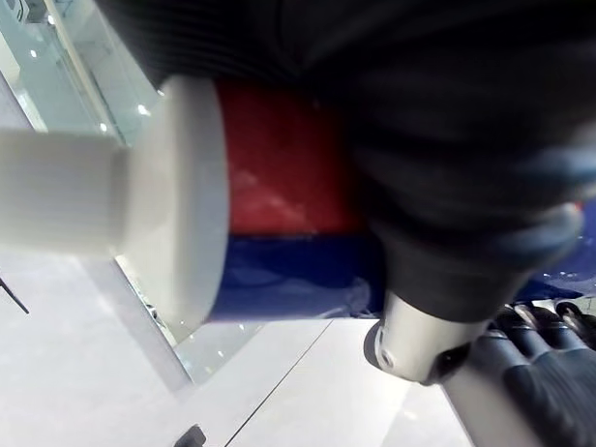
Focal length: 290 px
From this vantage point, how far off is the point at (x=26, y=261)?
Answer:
0.382 m, roughly.
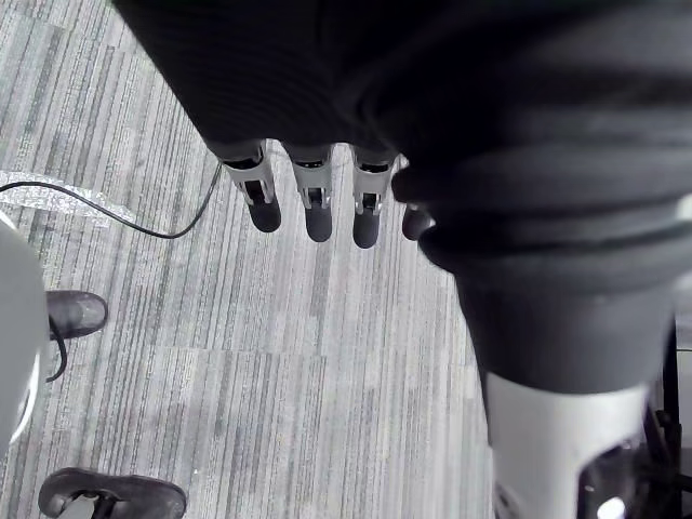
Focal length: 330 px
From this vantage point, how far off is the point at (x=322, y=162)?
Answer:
0.123 m, roughly.
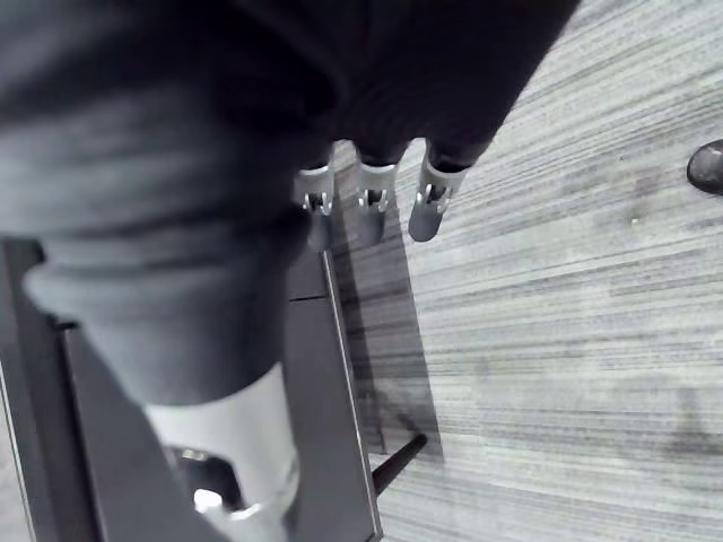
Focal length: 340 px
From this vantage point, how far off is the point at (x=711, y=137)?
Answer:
0.434 m, roughly.
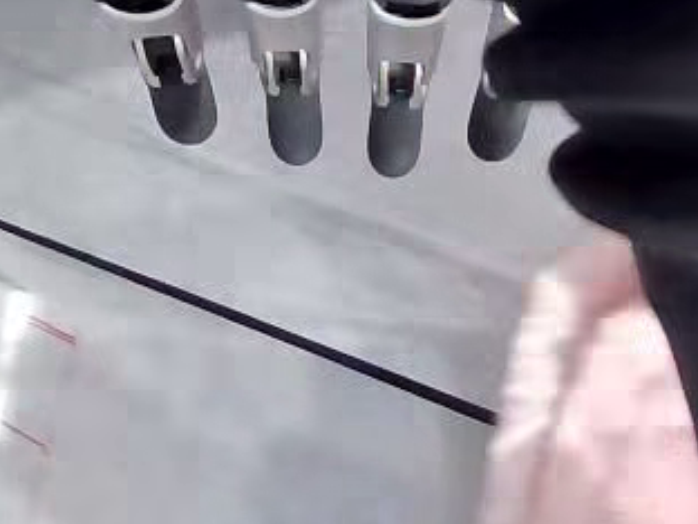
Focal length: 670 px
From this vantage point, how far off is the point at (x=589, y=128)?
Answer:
0.061 m, roughly.
